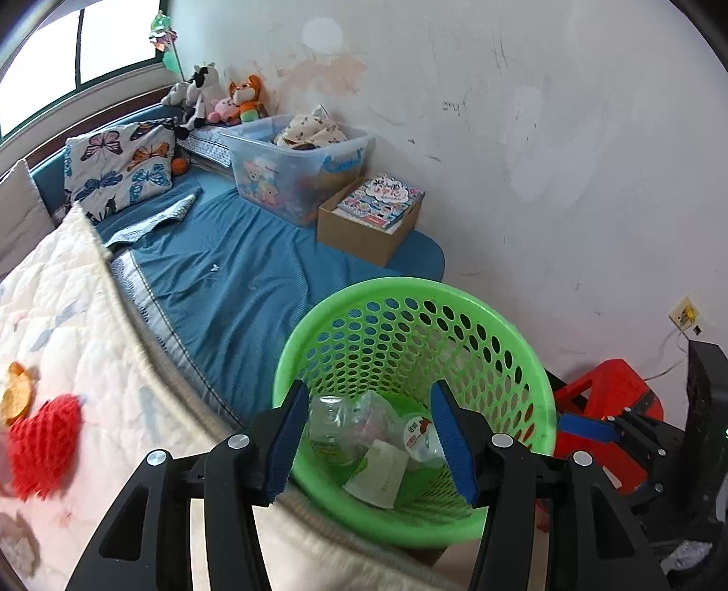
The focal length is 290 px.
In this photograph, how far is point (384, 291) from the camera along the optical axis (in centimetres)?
31.6

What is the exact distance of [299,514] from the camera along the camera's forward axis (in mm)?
132

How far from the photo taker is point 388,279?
0.318m

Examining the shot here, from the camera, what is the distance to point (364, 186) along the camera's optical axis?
0.846 metres

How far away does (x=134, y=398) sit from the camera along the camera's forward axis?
15.1 centimetres

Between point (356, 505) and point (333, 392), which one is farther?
point (333, 392)

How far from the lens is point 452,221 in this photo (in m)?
0.824

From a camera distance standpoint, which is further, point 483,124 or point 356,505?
point 483,124

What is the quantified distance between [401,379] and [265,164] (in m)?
0.690

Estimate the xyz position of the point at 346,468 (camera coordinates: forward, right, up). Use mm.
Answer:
(347, -25, -237)

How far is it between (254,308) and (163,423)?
0.481 metres

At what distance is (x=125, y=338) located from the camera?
183 millimetres

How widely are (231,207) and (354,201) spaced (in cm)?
42.1

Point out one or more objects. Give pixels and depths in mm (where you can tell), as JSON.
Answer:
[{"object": "red knitted heart", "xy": [44, 440]}, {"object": "green basket", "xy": [509, 332], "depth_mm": 290}, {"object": "orange peel-like scrap", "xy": [16, 393]}, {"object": "quilt", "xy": [86, 299]}]

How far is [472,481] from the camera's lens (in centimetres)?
6.5

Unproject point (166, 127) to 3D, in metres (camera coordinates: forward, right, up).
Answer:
(0.959, -0.932, 0.819)

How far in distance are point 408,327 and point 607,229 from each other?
0.631 metres

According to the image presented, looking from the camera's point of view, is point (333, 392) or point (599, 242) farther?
point (599, 242)
